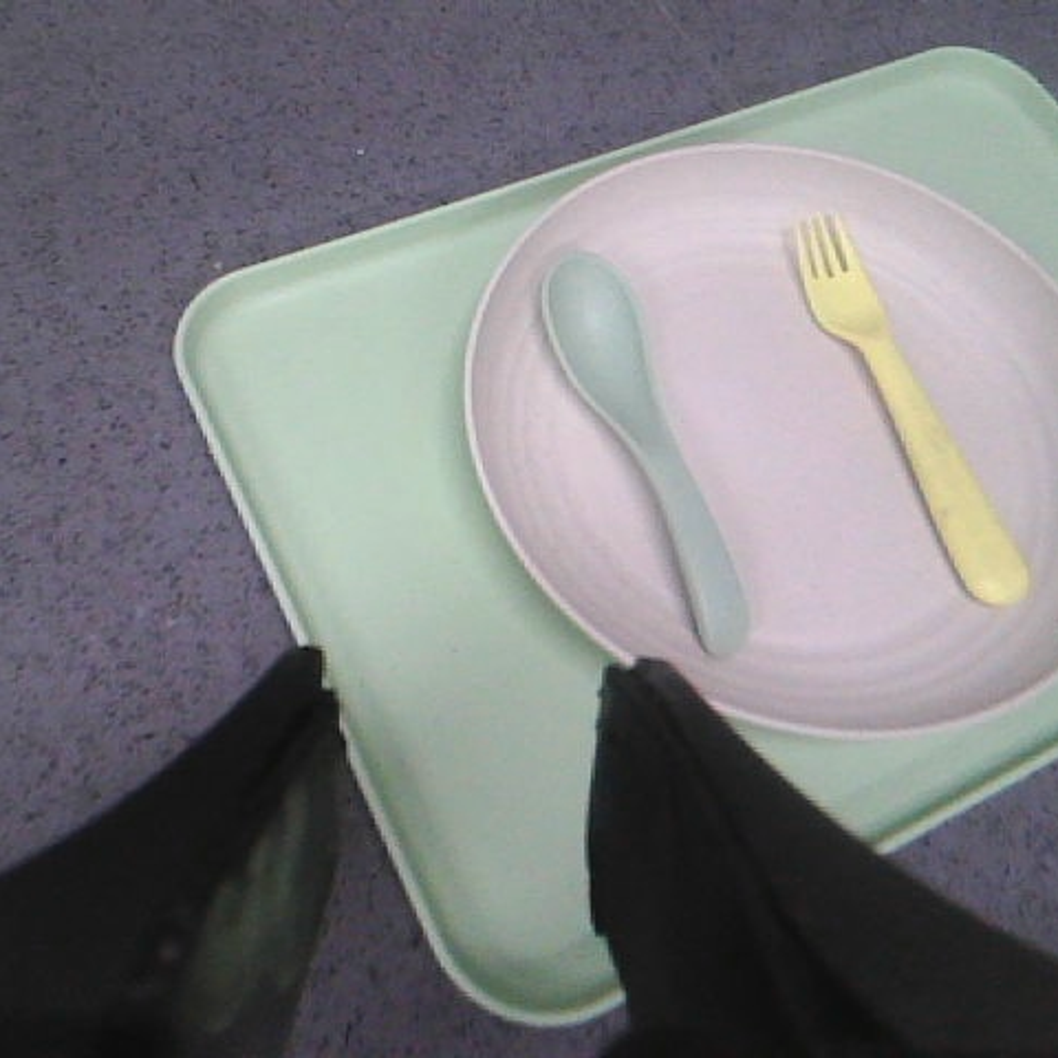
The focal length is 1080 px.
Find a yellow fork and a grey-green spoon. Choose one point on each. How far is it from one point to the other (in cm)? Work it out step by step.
Yellow fork: at (909, 408), depth ~ 38.1 cm
Grey-green spoon: at (644, 439), depth ~ 36.6 cm
Difference across the image ~ 9.5 cm
Depth difference = 38.1 - 36.6 = 1.5 cm
Straight-line distance = sqrt(difference across the image**2 + depth difference**2) = sqrt(9.5**2 + 1.5**2) = 9.6 cm
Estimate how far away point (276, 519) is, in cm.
34.7
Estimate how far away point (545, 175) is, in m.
0.415
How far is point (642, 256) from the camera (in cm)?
41.1
